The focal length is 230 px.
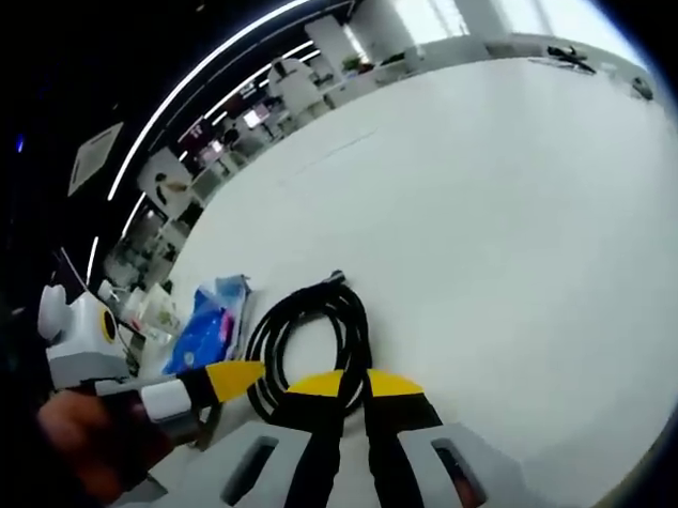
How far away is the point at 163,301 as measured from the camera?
0.934 ft

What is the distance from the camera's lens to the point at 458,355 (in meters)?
0.11

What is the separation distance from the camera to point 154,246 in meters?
3.14

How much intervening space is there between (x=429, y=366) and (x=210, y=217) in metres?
0.80

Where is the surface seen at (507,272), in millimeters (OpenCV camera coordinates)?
(113, 11, 122)

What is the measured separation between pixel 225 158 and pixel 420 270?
3.24 meters

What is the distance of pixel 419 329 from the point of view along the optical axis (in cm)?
13.4

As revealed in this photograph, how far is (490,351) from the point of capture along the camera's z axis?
0.328ft

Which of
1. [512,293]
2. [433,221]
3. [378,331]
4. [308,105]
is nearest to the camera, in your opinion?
[512,293]

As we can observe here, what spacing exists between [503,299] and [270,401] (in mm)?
182

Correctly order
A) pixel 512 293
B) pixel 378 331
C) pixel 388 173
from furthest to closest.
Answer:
1. pixel 388 173
2. pixel 378 331
3. pixel 512 293

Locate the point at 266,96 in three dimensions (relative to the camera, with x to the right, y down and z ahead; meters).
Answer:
(-1.056, -2.258, 2.555)

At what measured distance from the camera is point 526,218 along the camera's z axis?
0.13 metres

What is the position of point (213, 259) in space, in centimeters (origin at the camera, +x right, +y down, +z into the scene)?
(-25.6, 0.9, 41.2)

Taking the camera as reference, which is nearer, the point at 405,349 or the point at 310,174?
the point at 405,349

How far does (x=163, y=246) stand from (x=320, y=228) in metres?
4.32

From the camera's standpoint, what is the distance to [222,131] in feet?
8.72

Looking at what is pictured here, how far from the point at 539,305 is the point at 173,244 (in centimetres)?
416.1

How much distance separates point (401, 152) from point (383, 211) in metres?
0.13

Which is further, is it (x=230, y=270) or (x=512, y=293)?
(x=230, y=270)

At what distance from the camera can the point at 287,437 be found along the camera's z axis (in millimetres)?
48

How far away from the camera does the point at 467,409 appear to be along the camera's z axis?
0.09 meters

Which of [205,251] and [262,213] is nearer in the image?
[262,213]
